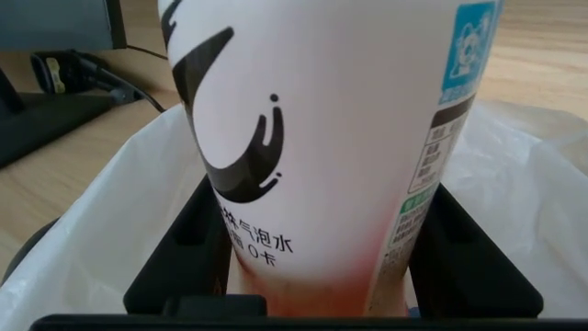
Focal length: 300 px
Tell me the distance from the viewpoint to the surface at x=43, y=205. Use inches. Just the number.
9.7
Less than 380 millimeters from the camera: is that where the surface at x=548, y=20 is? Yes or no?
Yes
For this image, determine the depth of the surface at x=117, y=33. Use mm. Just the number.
258
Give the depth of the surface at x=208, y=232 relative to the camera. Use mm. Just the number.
88
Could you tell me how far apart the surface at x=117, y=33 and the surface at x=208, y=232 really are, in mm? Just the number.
251
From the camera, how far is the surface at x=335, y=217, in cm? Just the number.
6.5
